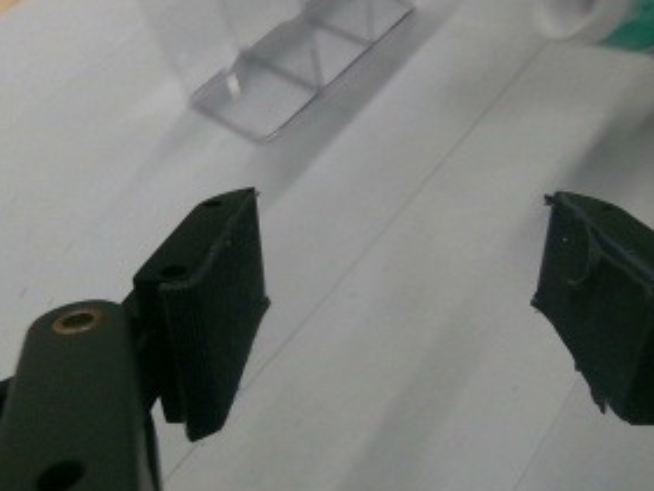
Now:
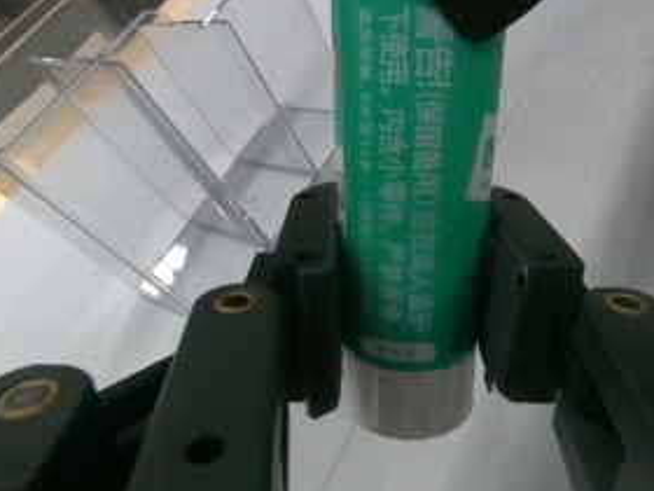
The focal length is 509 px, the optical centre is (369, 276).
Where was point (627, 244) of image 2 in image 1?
[609, 162]
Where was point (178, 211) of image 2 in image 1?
[268, 29]
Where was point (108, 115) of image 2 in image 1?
out of view
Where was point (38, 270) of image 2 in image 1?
[74, 62]
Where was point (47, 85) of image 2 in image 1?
out of view
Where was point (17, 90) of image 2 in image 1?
out of view
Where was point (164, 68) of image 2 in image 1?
out of view
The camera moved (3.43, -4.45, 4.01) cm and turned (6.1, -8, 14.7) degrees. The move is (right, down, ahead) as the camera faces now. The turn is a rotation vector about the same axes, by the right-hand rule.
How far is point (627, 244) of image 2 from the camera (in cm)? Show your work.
Match in image 1: (609, 162)
Lens distortion: small
Corrected for the turn = (609, 162) rotated by (-6.1, 8, -14.7) degrees = (661, 142)
Parallax in y = 142 − 244 = -102 px
Pixels from centre = 142 − 276 = -134 px
Depth = (focal length × move down − pixels from centre × move ahead) / parallax = (509 × (-4.45) − (-134) × 4.01) / (-102) = (-2265.05 − (-537.34)) / (-102) = -1727.71 / (-102) = 16.9 cm
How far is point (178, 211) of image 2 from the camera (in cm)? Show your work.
Match in image 1: (268, 29)
Lens distortion: small
Corrected for the turn = (268, 29) rotated by (-6.1, 8, -14.7) degrees = (294, 120)
Parallax in x = 294 − 178 = 116 px
Pixels from centre = 294 − 369 = -75 px
Depth = (focal length × move right − pixels from centre × move ahead) / parallax = (509 × 3.43 − (-75) × 4.01) / 116 = (1745.87 − (-300.75)) / 116 = 2046.62 / 116 = 17.6 cm
